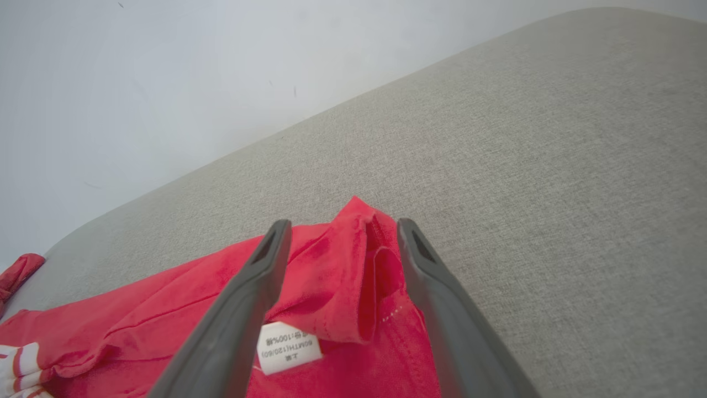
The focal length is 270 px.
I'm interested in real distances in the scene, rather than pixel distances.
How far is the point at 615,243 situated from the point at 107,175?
0.827m

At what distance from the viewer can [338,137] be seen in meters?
0.266

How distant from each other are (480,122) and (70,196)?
89.0 centimetres

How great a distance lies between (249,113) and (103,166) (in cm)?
36.9

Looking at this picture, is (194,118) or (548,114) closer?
(548,114)

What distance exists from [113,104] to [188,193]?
0.350 m

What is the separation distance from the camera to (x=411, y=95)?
0.269 metres

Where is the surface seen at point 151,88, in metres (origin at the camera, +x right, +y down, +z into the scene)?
(-0.361, -0.233, 0.470)

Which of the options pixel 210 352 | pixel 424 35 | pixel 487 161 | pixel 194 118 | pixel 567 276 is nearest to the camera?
pixel 210 352

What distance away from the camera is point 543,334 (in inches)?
4.28

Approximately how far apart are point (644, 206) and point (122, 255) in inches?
16.40

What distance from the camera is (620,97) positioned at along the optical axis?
0.168 meters

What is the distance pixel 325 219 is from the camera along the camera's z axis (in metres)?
0.191

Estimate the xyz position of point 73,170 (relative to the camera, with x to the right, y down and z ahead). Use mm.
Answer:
(-628, -109, 578)

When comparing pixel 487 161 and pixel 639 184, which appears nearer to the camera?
pixel 639 184

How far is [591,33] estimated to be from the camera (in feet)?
0.767

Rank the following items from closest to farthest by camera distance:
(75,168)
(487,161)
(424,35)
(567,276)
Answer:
1. (567,276)
2. (487,161)
3. (424,35)
4. (75,168)

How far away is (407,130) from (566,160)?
0.372 feet

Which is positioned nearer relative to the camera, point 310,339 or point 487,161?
point 310,339

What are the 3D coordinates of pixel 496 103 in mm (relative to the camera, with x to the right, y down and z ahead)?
(110, -90, 209)

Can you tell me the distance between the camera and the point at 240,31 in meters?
0.416

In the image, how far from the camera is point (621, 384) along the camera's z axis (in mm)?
91

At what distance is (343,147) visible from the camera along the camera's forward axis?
0.808ft
